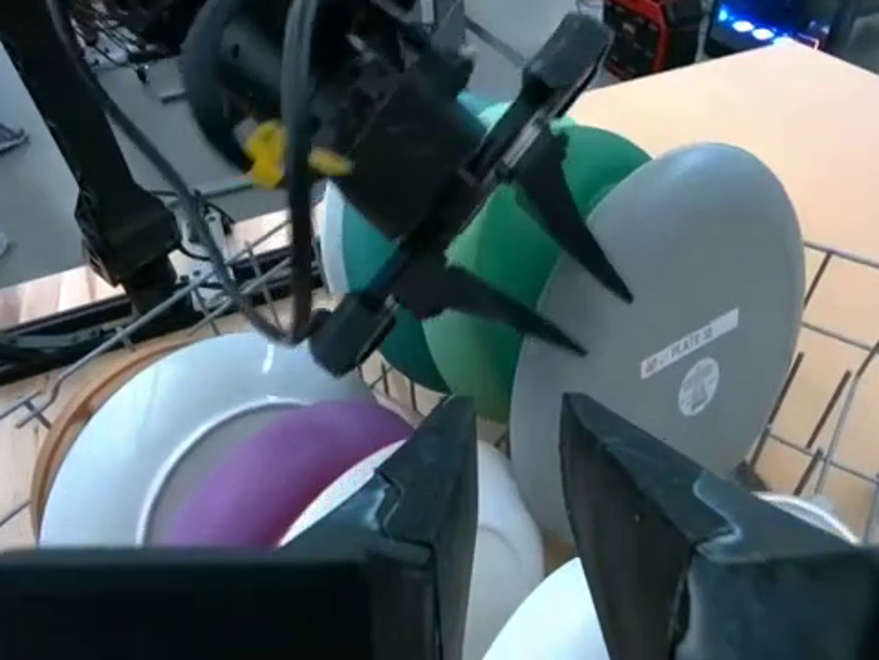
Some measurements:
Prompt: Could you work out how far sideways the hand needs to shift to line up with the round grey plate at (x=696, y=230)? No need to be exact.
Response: That's 0.12 m to the right.

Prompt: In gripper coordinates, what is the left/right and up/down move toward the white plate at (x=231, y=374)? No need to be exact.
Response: It's 0.13 m to the left and 0.08 m down in the gripper's frame.

